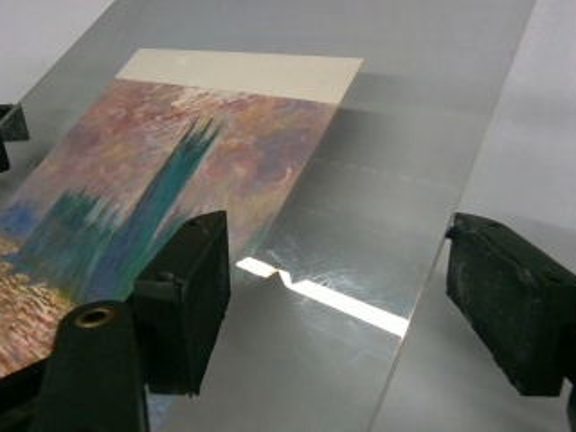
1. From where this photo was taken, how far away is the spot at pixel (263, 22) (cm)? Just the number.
21.6
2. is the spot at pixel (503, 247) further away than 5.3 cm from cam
yes
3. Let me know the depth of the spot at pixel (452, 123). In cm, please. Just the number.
14.4
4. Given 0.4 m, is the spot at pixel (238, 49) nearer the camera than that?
yes
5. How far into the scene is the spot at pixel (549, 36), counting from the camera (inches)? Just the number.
5.4
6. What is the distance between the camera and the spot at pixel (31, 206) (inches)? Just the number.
6.6
